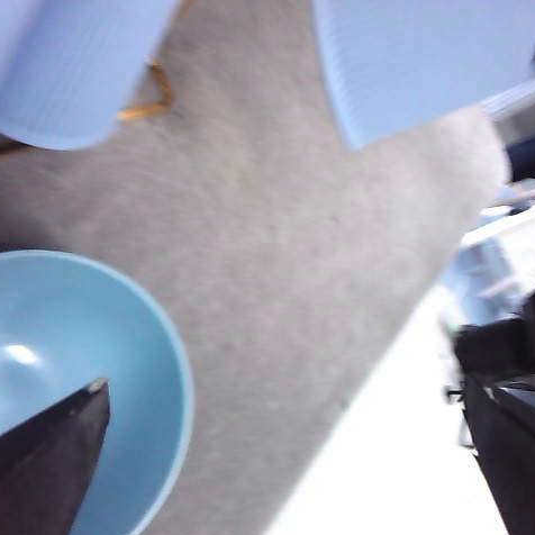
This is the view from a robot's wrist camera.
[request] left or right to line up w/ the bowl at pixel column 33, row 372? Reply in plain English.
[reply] Relative to the end effector, the bowl at pixel column 33, row 372 falls on the left.
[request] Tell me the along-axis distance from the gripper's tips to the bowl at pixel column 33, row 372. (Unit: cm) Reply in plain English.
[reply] In the pointing direction, the distance still to close between the jaws and the bowl at pixel column 33, row 372 is 9.7 centimeters.
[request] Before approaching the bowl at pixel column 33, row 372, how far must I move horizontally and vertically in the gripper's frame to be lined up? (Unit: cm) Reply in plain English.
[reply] Aligning the claw with the bowl at pixel column 33, row 372 in gripper coordinates takes 11.6 centimeters to the left and 5.4 centimeters down.
